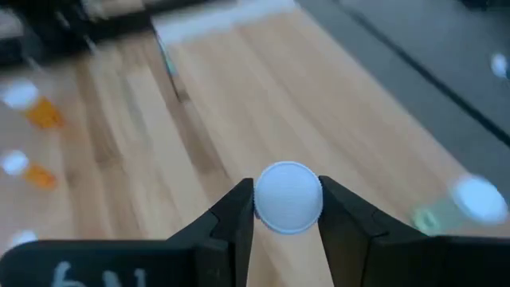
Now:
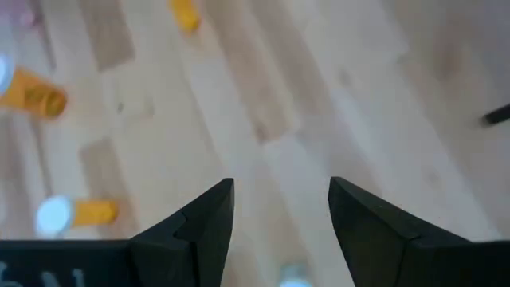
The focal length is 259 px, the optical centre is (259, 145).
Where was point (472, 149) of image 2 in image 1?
out of view
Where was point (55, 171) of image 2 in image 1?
out of view
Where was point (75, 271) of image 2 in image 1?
on the gripper
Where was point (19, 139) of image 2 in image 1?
out of view
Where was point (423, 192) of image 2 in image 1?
out of view
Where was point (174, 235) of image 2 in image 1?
on the gripper
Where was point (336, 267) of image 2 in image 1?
out of view
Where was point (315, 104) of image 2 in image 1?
out of view
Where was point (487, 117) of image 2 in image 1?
out of view
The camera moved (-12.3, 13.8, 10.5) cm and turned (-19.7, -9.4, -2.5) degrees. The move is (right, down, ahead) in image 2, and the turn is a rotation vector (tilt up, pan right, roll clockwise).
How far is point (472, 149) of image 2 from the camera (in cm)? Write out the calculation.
Match in image 1: out of view, so can't triangulate
Estimated depth: about 22.6 cm
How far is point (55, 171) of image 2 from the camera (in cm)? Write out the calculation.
Match in image 1: out of view, so can't triangulate
Estimated depth: about 26.4 cm
